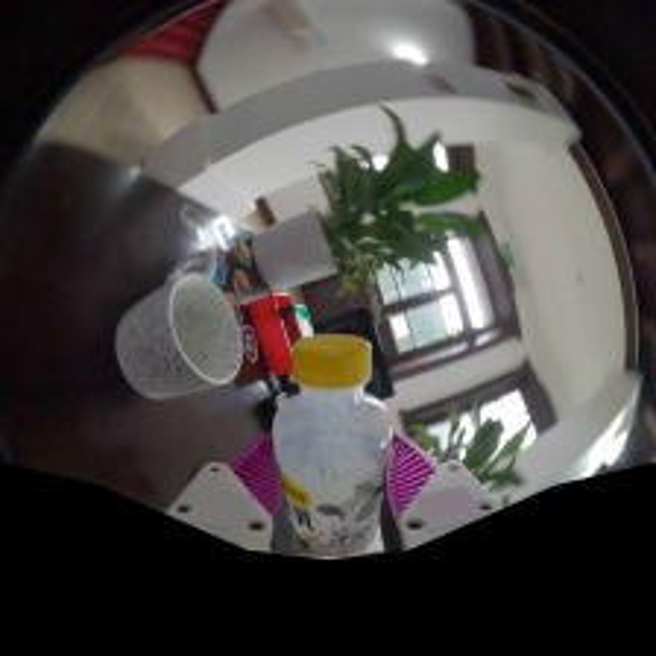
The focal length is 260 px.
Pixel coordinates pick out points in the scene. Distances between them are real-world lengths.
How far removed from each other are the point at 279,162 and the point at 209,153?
37.2cm

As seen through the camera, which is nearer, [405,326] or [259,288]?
[259,288]

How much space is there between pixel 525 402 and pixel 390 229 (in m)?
3.730

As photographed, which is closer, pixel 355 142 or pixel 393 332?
pixel 355 142

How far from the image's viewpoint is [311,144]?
1014 millimetres

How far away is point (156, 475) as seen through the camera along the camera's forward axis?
0.145 meters

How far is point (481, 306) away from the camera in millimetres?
3364

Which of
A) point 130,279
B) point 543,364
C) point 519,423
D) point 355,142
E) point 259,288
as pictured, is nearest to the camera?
point 130,279

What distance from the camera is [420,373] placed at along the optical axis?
3.234 metres

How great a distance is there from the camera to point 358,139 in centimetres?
103.9

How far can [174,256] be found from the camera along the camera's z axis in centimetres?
26.3

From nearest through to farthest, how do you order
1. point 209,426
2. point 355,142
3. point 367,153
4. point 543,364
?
point 209,426 < point 367,153 < point 355,142 < point 543,364

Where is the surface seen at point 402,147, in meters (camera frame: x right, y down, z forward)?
(0.154, -0.373, 0.420)

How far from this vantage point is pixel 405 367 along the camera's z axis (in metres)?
3.312

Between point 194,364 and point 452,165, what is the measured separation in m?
4.010

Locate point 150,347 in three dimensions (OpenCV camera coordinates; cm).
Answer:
(-12.1, 1.4, 14.3)

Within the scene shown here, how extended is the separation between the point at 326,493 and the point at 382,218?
1.511 ft

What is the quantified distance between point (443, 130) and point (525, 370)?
3.311m

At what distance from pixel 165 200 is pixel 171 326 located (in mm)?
233

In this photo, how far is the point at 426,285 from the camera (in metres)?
3.513

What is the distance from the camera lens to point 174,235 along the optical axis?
10.57 inches

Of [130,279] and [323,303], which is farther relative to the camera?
[323,303]

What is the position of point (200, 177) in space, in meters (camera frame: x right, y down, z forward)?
(-0.597, -0.698, 0.929)
